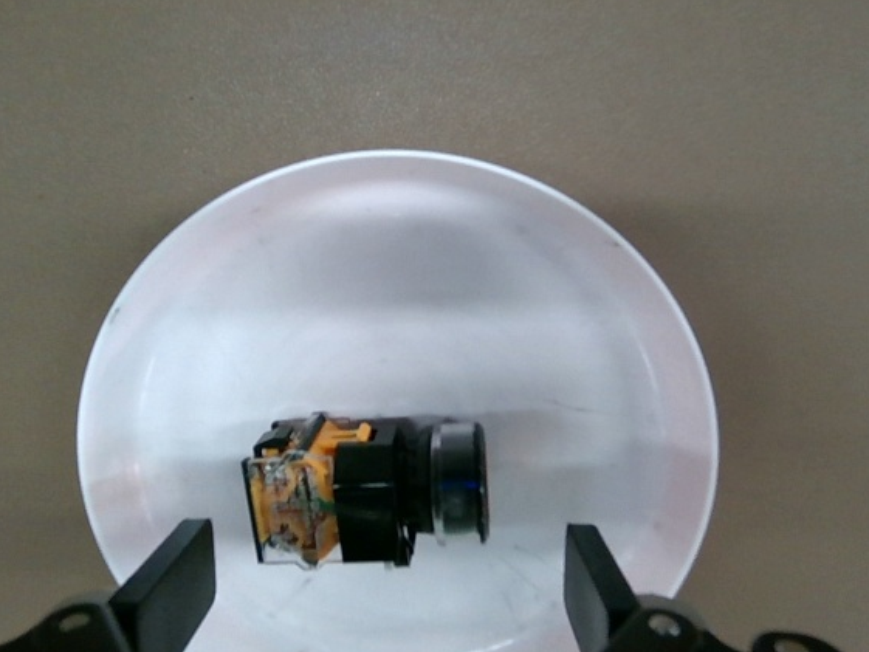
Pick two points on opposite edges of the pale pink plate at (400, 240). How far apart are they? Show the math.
Physical size ≈ 18.0 cm
Opposite edges: (78, 419), (716, 419)
Size in the image = 716 − 78 = 638 px
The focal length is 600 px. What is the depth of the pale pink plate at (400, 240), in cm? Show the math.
Depth = focal length × physical size ÷ size in the image = 600 × 18.0 ÷ 638 = 16.9 cm
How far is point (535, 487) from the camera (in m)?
0.192
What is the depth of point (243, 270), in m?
0.174
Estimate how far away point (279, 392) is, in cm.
18.6
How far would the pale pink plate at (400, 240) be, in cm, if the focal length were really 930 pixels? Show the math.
Depth = focal length × physical size ÷ size in the image = 930 × 18.0 ÷ 638 = 26.2 cm
